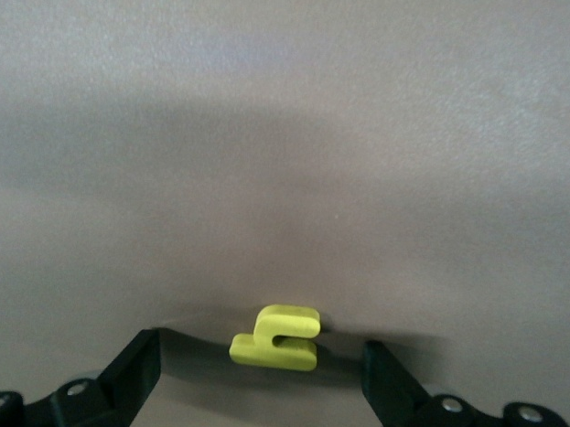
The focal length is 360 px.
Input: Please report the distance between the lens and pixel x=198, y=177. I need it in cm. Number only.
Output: 12.8
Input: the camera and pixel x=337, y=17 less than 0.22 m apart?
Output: Yep.
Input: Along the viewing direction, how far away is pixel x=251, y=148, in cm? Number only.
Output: 12.4
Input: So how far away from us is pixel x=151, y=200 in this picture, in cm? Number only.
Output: 13.2
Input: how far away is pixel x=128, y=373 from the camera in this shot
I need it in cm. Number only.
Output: 12.1
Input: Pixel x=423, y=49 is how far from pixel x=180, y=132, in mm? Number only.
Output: 85
